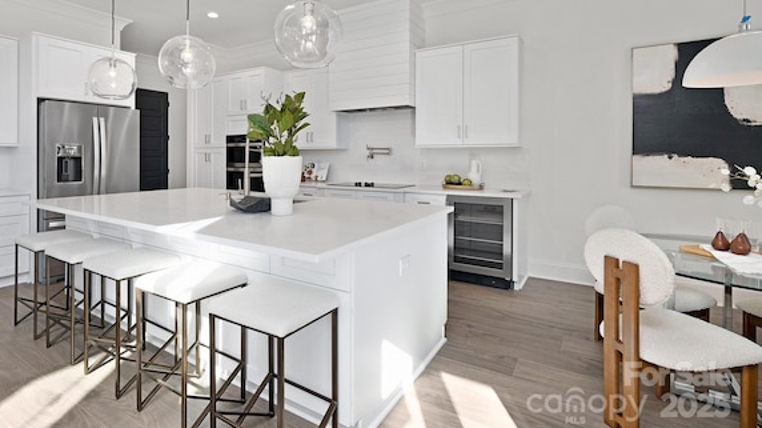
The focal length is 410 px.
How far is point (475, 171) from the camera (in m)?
4.24
